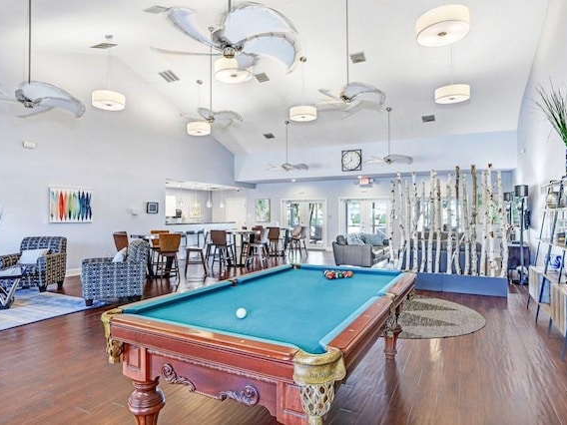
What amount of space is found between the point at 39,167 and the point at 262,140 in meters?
6.48

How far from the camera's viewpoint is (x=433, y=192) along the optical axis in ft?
22.3

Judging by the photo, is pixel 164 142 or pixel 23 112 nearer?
pixel 23 112

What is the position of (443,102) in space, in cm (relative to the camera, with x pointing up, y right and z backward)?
(192, 279, -637)

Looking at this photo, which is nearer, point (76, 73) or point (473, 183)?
point (473, 183)

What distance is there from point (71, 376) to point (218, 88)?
25.5 ft

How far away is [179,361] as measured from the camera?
1.68 m

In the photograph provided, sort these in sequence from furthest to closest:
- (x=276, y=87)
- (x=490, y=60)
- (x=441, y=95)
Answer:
(x=276, y=87) → (x=490, y=60) → (x=441, y=95)

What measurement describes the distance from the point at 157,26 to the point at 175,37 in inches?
16.9

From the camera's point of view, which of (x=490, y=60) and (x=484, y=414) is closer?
(x=484, y=414)

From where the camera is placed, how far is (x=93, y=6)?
526 cm

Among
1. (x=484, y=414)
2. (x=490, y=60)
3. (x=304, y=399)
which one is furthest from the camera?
(x=490, y=60)

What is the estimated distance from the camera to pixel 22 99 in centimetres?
512

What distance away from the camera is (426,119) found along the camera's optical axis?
953 centimetres

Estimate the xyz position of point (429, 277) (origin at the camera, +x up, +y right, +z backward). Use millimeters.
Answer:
(-1172, 2616, -6541)

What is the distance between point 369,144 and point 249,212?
599 cm

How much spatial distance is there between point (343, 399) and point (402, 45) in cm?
653

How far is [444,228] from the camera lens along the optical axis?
9053 mm

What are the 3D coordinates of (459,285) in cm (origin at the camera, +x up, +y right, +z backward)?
(-127, 305, -633)

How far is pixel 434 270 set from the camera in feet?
22.2

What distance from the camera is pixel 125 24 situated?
628cm

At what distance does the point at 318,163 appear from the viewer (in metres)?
12.0

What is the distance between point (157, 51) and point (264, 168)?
7954mm
